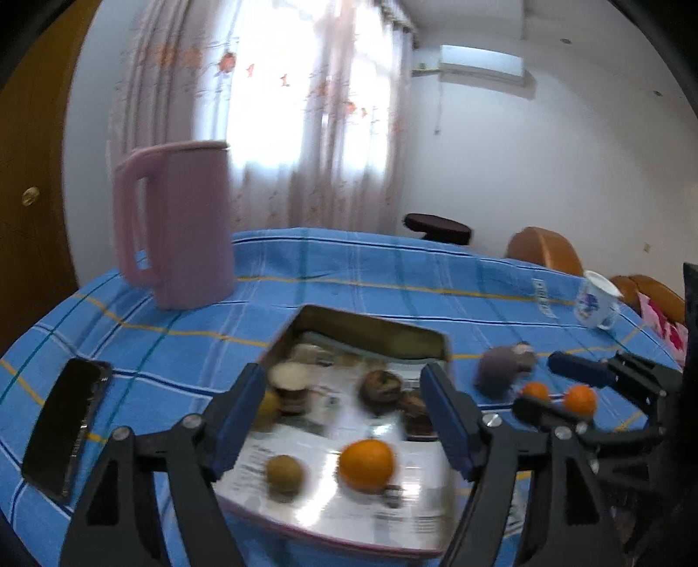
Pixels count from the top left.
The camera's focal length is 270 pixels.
- sensor-to-dark wrinkled fruit at [381, 386] distance: 204 millimetres.
- camera-to-open metal tin at [371, 325] distance: 258 millimetres.
- depth to the small brown fruit at [284, 473]: 132 millimetres.
- depth reading for the pink jug at [179, 222]: 265 millimetres.
- point [229, 199] observed depth: 321 millimetres.
- spatial distance point [180, 429] to the pink jug at [179, 222]: 279 millimetres.
- real distance point [489, 145] to the small brown fruit at [284, 473]: 2740 millimetres.
- point [180, 429] camera distance: 65 millimetres.
